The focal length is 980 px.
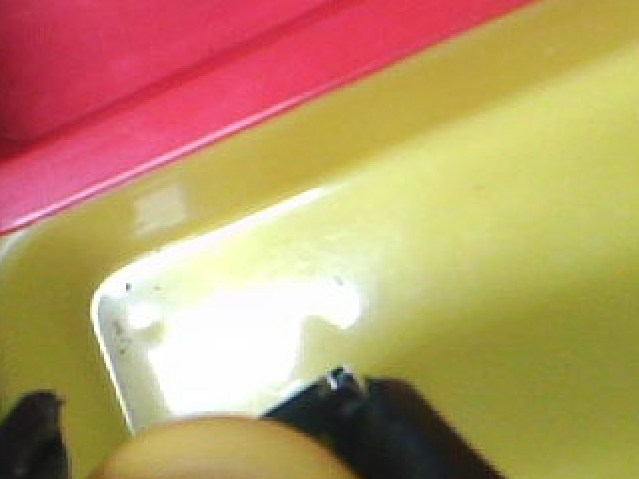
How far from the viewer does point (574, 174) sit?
21.0cm

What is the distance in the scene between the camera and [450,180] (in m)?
0.21

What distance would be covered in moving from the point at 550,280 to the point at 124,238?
9.0cm

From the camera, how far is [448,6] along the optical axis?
0.18 meters

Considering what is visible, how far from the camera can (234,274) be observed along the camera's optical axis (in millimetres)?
218

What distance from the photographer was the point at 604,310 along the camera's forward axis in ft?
0.69

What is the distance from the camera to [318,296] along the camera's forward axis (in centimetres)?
21.6

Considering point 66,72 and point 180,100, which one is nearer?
point 180,100

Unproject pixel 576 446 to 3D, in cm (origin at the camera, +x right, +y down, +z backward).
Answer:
(5.1, 4.1, -20.8)

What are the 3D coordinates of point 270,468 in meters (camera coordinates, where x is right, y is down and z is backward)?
(-0.005, 0.023, -0.100)

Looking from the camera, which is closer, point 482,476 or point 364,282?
point 482,476

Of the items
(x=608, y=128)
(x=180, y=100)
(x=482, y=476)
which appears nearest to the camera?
(x=482, y=476)

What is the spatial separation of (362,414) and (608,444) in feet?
0.36

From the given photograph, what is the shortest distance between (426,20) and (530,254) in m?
0.06

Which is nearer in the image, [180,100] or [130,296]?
[180,100]

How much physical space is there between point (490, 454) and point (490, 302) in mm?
31

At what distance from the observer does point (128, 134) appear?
19.0 centimetres

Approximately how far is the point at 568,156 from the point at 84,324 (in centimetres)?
11.0

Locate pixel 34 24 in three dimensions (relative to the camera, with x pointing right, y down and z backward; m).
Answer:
(-0.067, -0.051, -0.224)

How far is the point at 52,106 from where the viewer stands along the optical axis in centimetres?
22.2

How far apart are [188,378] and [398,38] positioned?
88mm

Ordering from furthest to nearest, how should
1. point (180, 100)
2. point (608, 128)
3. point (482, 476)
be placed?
point (608, 128), point (180, 100), point (482, 476)

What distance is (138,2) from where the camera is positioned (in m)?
0.22
